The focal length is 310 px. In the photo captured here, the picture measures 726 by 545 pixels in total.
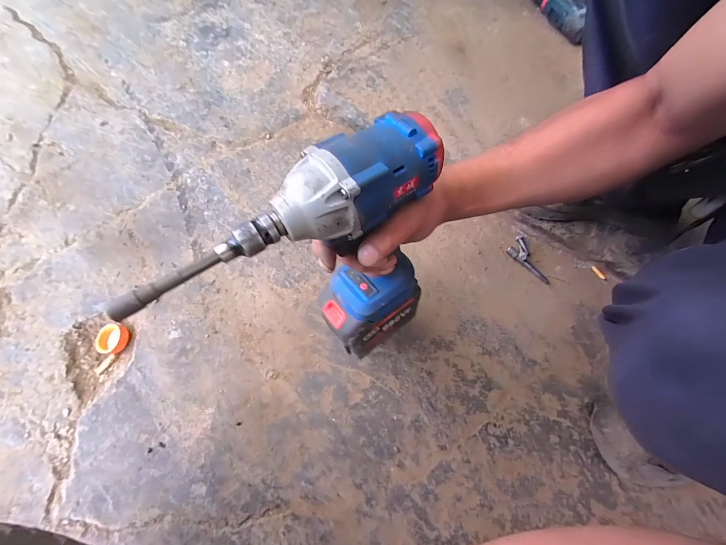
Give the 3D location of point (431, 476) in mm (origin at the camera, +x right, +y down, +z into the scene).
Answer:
(91, 271, 416)

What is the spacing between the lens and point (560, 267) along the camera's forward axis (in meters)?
0.54

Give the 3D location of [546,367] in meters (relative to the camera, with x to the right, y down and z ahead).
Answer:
(0.280, 0.145, 0.476)

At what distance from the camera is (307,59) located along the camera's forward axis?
682mm

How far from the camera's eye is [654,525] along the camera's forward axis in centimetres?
41.0

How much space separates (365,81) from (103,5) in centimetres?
64.3

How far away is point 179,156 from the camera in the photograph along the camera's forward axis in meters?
0.59

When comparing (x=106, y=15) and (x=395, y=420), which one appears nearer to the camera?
(x=395, y=420)

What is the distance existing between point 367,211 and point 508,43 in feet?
2.30

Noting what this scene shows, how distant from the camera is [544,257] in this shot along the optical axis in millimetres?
549

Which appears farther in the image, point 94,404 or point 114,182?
point 114,182

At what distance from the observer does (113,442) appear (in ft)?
1.37

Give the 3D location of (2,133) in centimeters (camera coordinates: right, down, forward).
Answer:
(-68.4, -26.4, 59.6)

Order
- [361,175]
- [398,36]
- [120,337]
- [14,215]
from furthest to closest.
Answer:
[398,36]
[14,215]
[120,337]
[361,175]

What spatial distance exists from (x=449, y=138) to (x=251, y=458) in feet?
2.00

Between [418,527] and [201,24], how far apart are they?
1034 mm

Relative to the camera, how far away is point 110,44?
0.68 m

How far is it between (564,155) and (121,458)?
2.059ft

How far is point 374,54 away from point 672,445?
29.13 inches

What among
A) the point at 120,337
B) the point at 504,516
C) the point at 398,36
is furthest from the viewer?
the point at 398,36

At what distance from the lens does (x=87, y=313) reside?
0.49 m

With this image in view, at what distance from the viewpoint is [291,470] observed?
16.23 inches

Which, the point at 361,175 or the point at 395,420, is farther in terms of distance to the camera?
the point at 395,420
